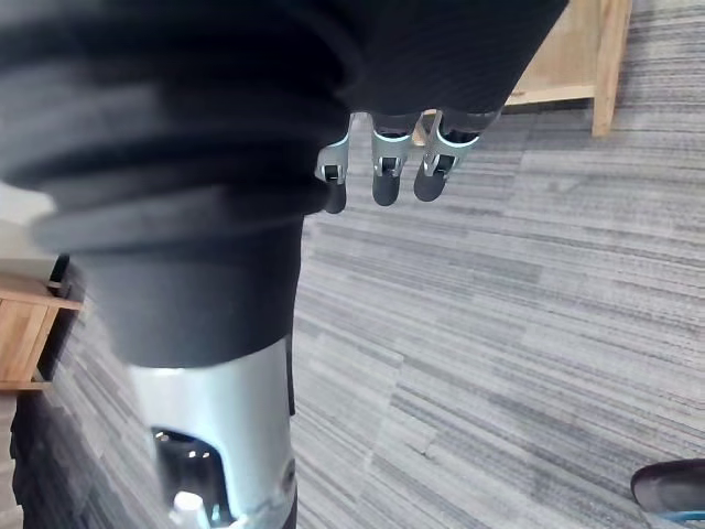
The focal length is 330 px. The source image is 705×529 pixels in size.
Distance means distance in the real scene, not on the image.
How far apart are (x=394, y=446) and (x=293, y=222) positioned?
0.680m

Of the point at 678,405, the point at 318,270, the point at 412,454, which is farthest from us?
the point at 318,270

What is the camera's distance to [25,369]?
1574mm

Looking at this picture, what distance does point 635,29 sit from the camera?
1.764ft

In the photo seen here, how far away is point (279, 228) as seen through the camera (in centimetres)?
5.9

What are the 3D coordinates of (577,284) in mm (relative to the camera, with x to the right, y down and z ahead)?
(370, 14, 529)

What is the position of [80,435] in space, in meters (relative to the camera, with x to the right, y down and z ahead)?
(-1.077, 0.656, 1.360)

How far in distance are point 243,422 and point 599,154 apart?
68.7cm

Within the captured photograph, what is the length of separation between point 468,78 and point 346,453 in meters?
0.755

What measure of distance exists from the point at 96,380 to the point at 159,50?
1.788 metres

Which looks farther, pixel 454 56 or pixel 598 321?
pixel 598 321

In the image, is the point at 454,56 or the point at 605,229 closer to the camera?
the point at 454,56

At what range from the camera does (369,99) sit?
7.6cm

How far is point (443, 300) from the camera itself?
648 mm

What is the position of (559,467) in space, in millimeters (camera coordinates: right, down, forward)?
(316, 281, 488)

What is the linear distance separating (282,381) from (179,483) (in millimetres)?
26

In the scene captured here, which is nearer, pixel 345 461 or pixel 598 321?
pixel 598 321

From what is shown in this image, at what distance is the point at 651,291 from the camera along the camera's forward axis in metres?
0.475

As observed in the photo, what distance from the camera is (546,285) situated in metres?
0.552

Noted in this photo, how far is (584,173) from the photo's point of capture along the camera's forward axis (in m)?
0.552

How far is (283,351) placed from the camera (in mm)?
69

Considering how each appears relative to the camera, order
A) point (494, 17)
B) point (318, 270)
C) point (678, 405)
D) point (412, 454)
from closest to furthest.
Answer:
1. point (494, 17)
2. point (678, 405)
3. point (412, 454)
4. point (318, 270)

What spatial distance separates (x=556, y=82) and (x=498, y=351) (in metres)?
0.459
